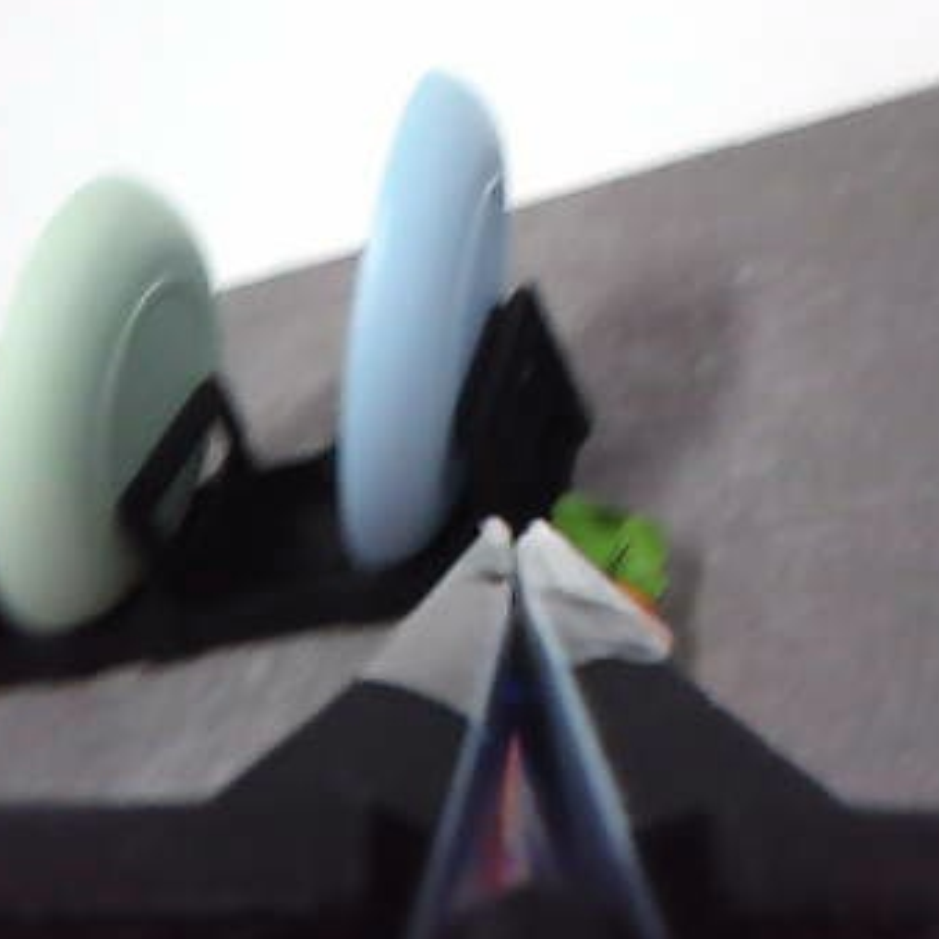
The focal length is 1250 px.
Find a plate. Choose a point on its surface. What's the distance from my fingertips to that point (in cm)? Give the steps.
Where the fingertips would meet: at (516, 563), depth: about 13.4 cm
Plate: at (430, 278), depth: about 40.0 cm
Ahead = object depth - fingertip depth = 40.0 - 13.4 = 26.6 cm
Right of the fingertips: about -2.8 cm
Down from the fingertips: about -4.0 cm
Straight-line distance = sqrt(ahead^2 + right^2 + down^2) = sqrt(26.6^2 + (-2.8)^2 + (-4.0)^2) = 27.0 cm
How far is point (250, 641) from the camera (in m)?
0.520
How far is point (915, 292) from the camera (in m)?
0.566
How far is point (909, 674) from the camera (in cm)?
38.0
